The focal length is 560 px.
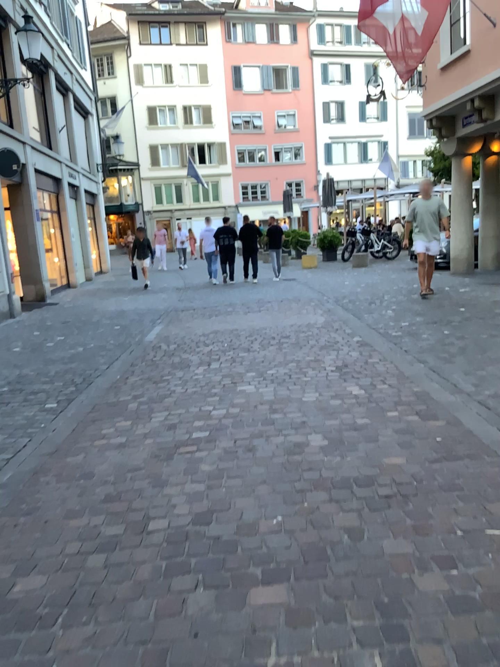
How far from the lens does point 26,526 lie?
2588 millimetres

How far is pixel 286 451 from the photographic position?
3117 millimetres

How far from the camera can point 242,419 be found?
12.1ft

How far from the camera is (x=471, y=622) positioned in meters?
1.69

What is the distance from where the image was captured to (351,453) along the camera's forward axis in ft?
9.88

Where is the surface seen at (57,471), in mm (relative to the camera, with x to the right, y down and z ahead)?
(-1103, 837, 3195)

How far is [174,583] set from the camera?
2002 mm

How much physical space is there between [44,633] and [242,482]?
1.19 metres

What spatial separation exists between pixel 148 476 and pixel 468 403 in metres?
2.20

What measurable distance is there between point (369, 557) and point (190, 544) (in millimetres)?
715

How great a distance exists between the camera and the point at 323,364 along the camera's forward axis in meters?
4.92

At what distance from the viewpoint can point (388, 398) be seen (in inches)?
154

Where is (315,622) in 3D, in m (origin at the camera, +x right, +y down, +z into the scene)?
(0.21, 0.93, 1.74)

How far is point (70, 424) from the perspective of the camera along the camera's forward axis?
3992mm

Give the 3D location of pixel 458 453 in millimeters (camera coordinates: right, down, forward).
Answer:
(1110, 674, 2941)

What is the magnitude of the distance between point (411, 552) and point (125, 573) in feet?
3.53

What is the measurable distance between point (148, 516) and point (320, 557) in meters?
0.85
